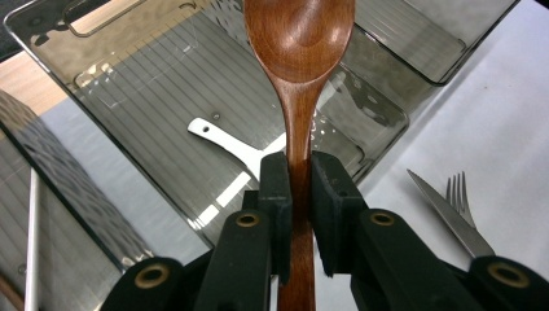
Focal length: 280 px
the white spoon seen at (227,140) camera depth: 24.4 cm
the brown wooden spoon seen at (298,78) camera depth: 9.2 cm
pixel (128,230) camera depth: 21.5 cm
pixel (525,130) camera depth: 28.7 cm
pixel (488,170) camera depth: 27.0 cm
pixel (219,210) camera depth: 23.8 cm
